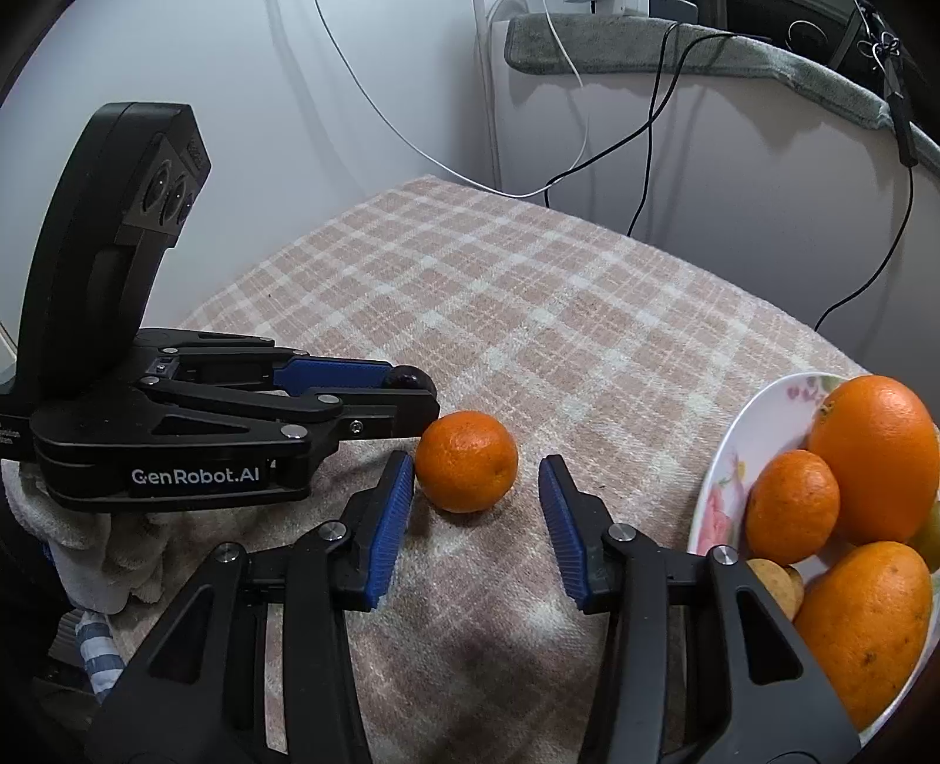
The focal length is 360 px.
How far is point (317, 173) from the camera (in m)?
0.30
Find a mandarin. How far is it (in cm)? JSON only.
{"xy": [467, 462], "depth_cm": 11.4}
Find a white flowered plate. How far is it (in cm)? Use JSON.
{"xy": [723, 471], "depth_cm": 9.7}
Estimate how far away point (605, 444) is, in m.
0.14
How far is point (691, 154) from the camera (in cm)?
27.3
